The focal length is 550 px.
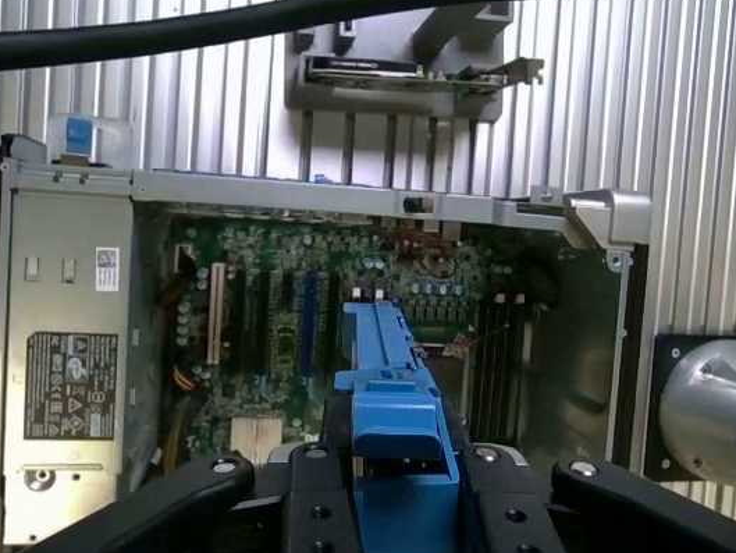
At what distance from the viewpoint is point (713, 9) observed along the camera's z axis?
0.579 meters

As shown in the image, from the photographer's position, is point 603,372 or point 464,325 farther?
point 464,325

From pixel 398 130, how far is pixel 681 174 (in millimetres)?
313

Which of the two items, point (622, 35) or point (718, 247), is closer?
point (622, 35)

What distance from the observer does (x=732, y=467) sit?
53.3 centimetres

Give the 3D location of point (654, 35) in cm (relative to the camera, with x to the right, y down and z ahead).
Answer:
(29.5, -24.8, 56.5)

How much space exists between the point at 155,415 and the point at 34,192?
20.4cm

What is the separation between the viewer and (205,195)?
1.041 feet

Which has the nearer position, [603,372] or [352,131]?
[603,372]

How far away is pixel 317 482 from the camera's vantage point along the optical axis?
0.097 metres

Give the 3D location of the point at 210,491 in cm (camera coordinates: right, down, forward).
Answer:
(-2.7, 3.7, 9.4)

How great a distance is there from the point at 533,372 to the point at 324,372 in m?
0.198

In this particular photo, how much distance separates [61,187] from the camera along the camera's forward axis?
0.996ft

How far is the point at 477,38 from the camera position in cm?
51.8

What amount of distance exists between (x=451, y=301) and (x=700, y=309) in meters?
0.295

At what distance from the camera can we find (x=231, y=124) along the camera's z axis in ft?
1.577

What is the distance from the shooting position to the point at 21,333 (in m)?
0.308
